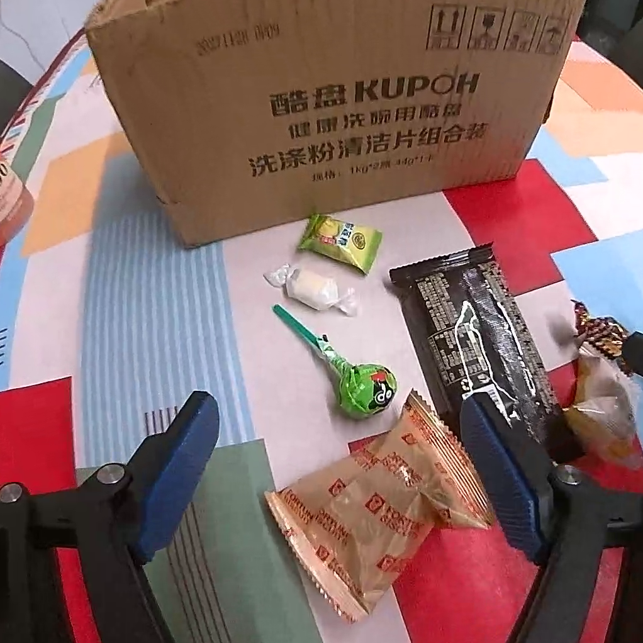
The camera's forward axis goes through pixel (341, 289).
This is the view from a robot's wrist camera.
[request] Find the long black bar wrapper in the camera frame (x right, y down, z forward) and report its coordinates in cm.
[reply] [6.1, 1.6, 17.6]
